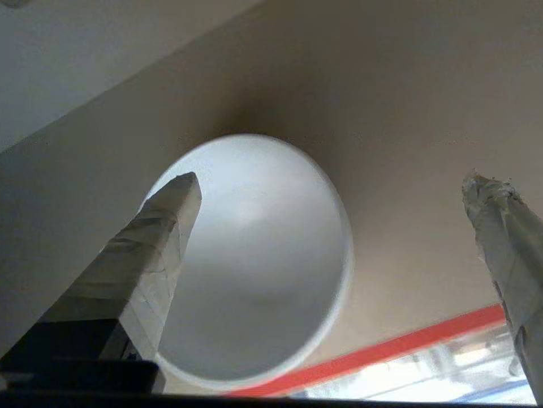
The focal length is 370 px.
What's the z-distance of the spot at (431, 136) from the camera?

21 centimeters

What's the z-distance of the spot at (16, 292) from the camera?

31 centimeters

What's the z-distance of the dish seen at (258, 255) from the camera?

21 centimeters

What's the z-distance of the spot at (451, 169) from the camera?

20 centimeters

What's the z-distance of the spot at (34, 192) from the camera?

33 centimeters

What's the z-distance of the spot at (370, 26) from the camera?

25 centimeters

